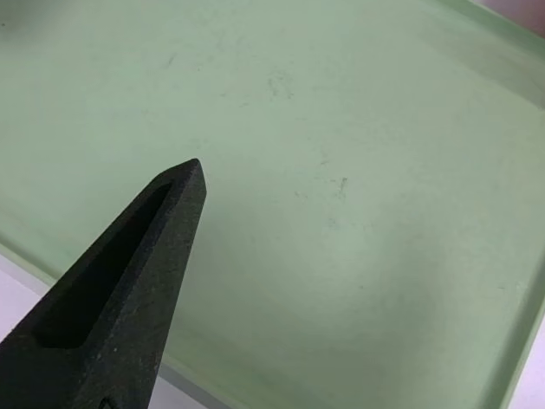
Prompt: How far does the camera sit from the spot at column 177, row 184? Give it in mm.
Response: 112 mm.

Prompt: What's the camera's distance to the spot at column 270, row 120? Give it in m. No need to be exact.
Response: 0.29 m.

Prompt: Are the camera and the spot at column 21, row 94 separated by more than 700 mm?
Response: Nope.

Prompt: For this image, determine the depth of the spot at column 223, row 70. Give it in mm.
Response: 302 mm.

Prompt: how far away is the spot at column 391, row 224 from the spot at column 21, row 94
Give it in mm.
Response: 185 mm.

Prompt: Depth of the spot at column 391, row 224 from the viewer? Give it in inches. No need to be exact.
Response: 10 in.

